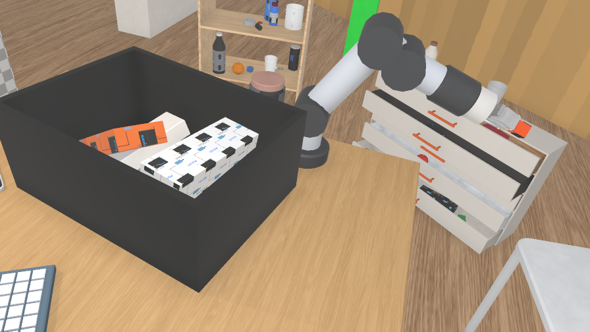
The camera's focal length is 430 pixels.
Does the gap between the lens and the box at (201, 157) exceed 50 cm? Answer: yes
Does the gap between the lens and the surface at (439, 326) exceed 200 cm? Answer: no
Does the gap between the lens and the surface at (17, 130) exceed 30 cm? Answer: yes
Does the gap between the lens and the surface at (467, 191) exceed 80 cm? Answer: yes
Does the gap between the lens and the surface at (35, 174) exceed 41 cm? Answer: yes
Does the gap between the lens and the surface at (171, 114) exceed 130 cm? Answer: no
